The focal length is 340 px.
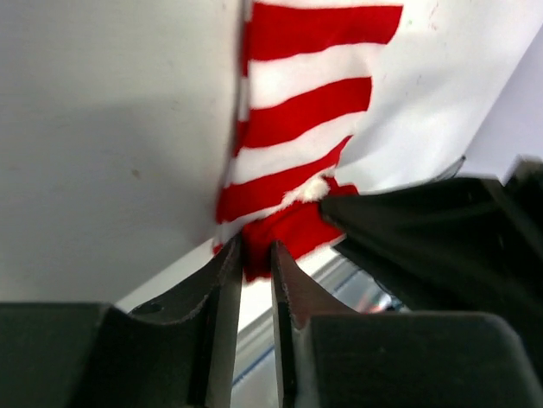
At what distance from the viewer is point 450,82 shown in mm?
312

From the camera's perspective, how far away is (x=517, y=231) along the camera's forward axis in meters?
0.134

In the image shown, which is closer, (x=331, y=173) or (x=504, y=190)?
(x=504, y=190)

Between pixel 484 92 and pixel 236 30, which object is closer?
pixel 236 30

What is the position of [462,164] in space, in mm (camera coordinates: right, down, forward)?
(404, -83, 713)

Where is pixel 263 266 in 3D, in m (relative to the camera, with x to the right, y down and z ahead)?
(-0.004, 0.028, 0.153)

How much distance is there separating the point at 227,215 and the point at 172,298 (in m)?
0.067

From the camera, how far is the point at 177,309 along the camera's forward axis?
73mm

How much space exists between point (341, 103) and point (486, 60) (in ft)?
1.038

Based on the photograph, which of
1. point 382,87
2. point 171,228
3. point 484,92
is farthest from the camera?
point 484,92

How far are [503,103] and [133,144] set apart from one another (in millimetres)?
718

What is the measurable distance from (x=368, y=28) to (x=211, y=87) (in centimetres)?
8.8

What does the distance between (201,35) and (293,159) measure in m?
0.070

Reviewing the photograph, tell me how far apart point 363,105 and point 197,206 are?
0.332 ft

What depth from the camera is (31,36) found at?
0.067m

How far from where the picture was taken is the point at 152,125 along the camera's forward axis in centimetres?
9.9

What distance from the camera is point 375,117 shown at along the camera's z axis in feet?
0.737

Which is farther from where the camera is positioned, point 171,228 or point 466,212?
point 466,212

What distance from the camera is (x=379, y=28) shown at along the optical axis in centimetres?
15.9

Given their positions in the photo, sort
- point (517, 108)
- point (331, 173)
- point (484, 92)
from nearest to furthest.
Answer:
point (331, 173) < point (484, 92) < point (517, 108)

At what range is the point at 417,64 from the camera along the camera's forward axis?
0.228m

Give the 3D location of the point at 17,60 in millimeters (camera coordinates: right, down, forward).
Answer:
(-51, -29, 67)

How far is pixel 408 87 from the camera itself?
240 mm
